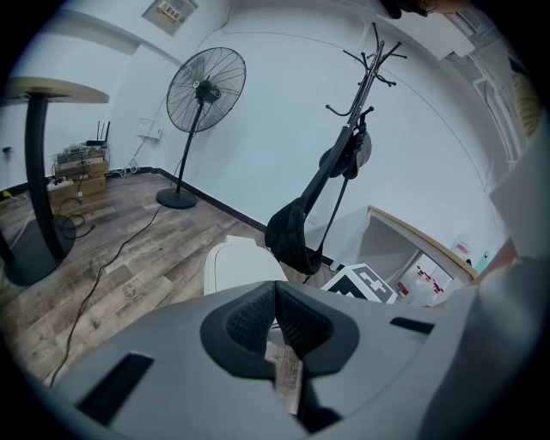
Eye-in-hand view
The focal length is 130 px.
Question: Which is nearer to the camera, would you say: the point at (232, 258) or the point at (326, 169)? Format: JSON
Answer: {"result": "point at (232, 258)"}

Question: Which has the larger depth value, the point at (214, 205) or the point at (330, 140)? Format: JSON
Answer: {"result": "point at (214, 205)"}

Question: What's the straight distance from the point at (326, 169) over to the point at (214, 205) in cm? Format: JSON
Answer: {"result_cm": 123.4}

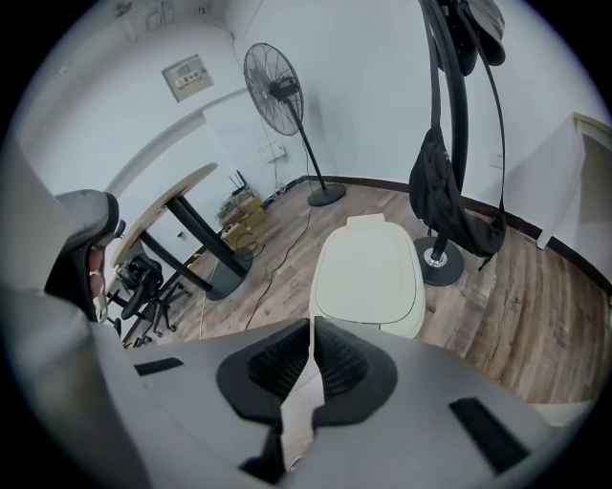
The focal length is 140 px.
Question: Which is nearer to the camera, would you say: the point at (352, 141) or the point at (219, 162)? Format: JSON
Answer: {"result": "point at (352, 141)"}

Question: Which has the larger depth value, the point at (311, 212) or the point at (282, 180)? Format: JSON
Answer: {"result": "point at (282, 180)"}

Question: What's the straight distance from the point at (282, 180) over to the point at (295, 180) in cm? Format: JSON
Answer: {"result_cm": 20.1}

